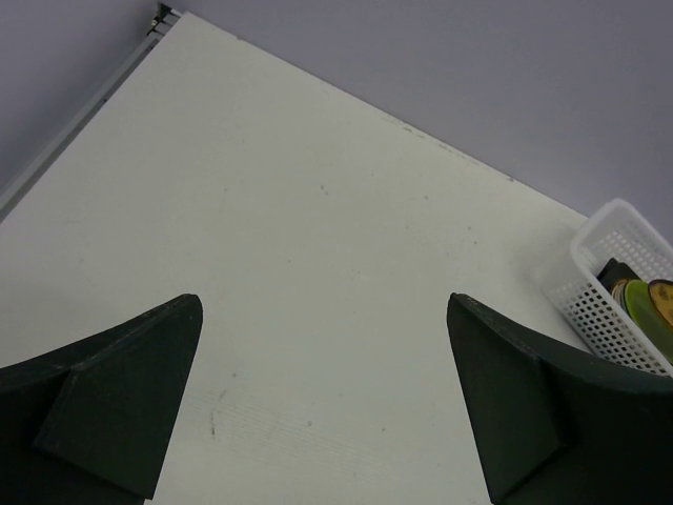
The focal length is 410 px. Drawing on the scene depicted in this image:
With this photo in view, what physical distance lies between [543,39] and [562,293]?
375 mm

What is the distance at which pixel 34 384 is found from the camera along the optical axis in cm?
7.0

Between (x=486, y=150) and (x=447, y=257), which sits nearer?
(x=447, y=257)

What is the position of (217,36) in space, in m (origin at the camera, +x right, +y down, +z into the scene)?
(-0.195, -0.354, 0.650)

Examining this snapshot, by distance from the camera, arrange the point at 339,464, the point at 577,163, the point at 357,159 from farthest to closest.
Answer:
the point at 577,163, the point at 357,159, the point at 339,464

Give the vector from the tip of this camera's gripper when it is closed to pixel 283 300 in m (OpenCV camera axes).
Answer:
(-0.059, 0.032, 0.327)

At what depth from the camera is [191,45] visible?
619mm

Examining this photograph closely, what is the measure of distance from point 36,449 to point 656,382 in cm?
10.6

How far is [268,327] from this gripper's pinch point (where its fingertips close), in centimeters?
31.8

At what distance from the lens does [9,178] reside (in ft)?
1.376

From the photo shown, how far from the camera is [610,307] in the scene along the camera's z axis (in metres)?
0.565

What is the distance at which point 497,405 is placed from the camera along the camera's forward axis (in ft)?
0.340

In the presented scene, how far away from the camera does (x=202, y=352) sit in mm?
413

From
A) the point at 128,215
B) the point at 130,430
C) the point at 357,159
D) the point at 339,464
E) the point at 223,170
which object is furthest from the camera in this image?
the point at 357,159

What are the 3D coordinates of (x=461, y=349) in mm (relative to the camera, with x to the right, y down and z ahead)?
(40, 30, 135)

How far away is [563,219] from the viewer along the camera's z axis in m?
0.787

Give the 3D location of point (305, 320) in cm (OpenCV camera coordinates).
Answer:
(-3.9, 7.2, 47.5)

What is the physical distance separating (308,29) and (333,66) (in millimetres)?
69

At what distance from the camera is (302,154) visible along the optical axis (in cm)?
59.9

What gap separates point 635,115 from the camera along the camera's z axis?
0.643 metres

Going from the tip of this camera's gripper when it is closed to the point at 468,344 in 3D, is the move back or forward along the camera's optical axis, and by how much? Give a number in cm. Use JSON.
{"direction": "back", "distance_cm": 2.3}

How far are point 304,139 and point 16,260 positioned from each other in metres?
0.388

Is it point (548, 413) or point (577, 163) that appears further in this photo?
point (577, 163)

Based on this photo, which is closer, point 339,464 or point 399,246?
point 339,464

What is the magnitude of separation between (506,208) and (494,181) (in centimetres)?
6.1

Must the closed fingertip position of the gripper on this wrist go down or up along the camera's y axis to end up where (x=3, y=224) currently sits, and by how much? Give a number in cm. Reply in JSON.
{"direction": "up", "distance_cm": 4.9}

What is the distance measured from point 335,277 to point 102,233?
0.875 feet
